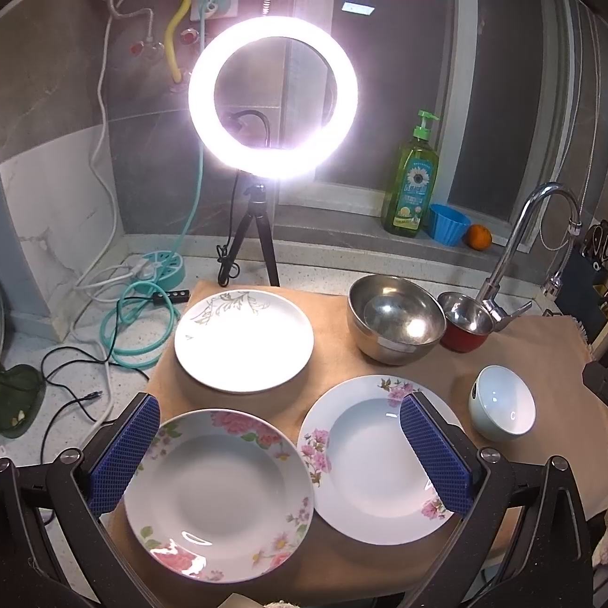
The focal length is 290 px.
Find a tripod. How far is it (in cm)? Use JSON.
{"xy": [257, 204], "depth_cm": 43.4}
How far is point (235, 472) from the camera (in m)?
0.26
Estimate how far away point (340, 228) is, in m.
0.59
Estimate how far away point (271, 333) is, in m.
0.41
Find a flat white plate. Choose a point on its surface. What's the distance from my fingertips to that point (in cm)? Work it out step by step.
Where the fingertips would meet: pixel (280, 385), depth ≈ 13.1 cm
Flat white plate: pixel (244, 342), depth ≈ 39.3 cm
Forward = object depth - fingertip depth = 39.3 - 13.1 = 26.2 cm
Right of the fingertips ≈ -5.0 cm
Down from the fingertips ≈ 0.9 cm
Total distance = √(forward² + right² + down²) = √(26.2² + (-5.0)² + 0.9²) = 26.7 cm
